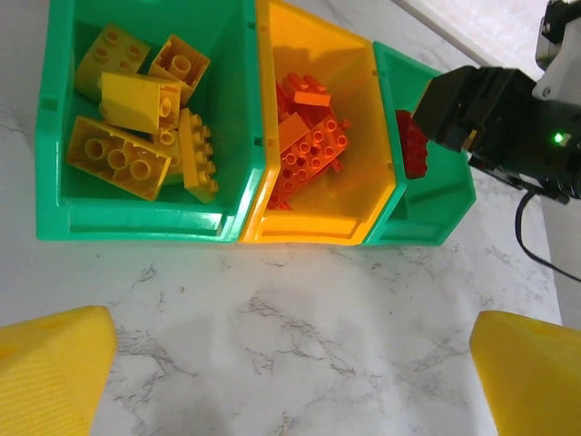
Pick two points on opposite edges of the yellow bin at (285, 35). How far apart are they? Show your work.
True span ~ 18.1 cm
Opposite edges: (316, 242), (330, 24)
Span in pixels = sqrt((330 - 316)**2 + (242 - 24)**2) = 218 px
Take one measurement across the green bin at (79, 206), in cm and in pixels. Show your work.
True span ~ 12.1 cm
Opposite edges: (37, 121), (261, 121)
Span in pixels = 261 - 37 = 224 px
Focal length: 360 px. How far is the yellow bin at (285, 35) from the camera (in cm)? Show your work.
Depth = focal length * true span / span in pixels = 360 * 18.1 / 218 = 29.9 cm
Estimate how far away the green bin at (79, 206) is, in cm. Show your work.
Depth = focal length * true span / span in pixels = 360 * 12.1 / 224 = 19.4 cm
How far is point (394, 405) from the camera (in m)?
0.34
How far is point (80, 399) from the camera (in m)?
0.08
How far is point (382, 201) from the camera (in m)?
0.30
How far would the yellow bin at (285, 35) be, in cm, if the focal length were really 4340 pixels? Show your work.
Depth = focal length * true span / span in pixels = 4340 * 18.1 / 218 = 360.3 cm
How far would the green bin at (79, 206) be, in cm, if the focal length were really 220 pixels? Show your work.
Depth = focal length * true span / span in pixels = 220 * 12.1 / 224 = 11.9 cm
